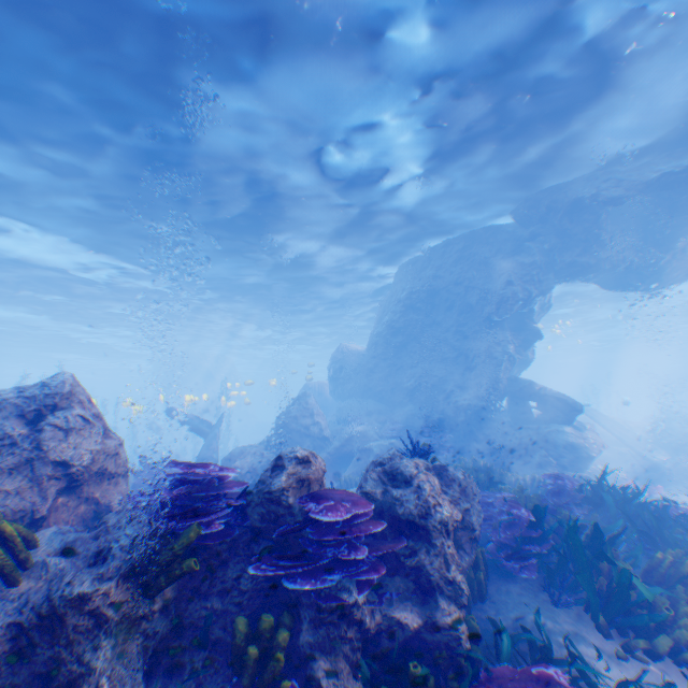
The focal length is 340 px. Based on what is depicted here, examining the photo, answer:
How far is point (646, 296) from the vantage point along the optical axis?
2852cm

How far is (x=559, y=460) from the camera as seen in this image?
1452 centimetres

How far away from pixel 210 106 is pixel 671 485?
28.2 m

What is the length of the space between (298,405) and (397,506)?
14050 mm

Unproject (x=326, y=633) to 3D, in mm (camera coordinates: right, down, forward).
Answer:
(-197, 3219, 3822)

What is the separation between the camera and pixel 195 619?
380 centimetres

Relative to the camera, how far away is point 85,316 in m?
30.1

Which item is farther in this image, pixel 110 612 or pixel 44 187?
pixel 44 187

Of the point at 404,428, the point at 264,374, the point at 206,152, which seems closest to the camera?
the point at 206,152

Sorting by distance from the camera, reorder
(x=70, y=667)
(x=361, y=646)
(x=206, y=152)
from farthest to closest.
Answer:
(x=206, y=152) → (x=361, y=646) → (x=70, y=667)

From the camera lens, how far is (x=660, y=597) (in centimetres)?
497

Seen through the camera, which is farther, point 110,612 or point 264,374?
point 264,374

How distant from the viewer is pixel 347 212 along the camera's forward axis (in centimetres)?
1534

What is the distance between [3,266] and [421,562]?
87.6ft

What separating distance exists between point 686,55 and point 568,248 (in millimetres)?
7180

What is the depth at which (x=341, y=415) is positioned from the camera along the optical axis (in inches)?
830

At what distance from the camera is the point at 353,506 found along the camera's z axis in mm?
4164

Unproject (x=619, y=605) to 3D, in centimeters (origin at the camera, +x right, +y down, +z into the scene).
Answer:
(376, 357, 469)

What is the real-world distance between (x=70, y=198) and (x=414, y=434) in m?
18.4

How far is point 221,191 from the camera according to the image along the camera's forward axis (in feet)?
45.0

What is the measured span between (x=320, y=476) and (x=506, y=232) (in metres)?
16.1

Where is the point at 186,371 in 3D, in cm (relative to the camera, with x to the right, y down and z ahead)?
(-2112, 368, 4612)

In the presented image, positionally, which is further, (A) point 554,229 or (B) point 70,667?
(A) point 554,229
